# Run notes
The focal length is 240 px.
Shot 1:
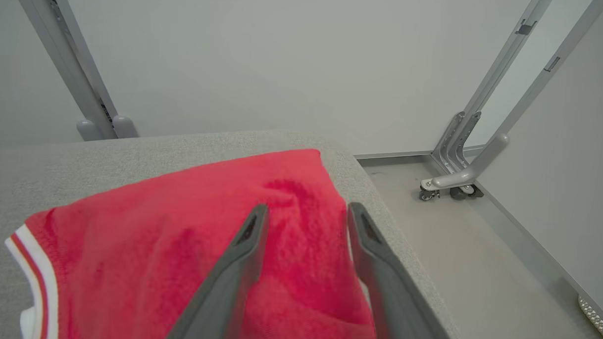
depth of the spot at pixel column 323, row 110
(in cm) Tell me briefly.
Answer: It's about 66.2 cm away.
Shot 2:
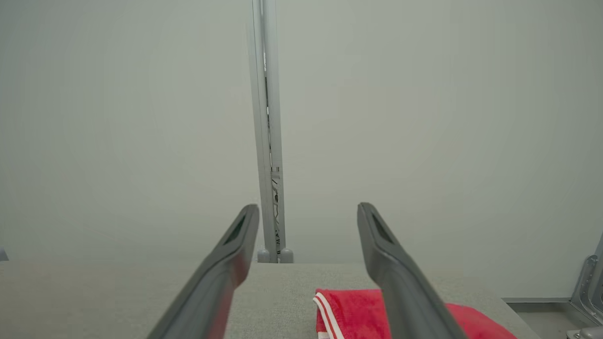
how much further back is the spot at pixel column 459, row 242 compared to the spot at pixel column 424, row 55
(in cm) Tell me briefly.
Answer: By about 11.3 cm.
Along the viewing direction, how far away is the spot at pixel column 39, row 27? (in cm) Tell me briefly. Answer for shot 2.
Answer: Close to 60.5 cm.
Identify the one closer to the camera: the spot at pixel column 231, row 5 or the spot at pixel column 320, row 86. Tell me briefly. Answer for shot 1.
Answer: The spot at pixel column 231, row 5 is closer.
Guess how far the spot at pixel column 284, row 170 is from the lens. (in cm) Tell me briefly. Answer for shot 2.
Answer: Maybe 69.9 cm.
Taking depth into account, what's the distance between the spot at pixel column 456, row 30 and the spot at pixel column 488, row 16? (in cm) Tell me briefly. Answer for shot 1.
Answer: Just about 8.1 cm.
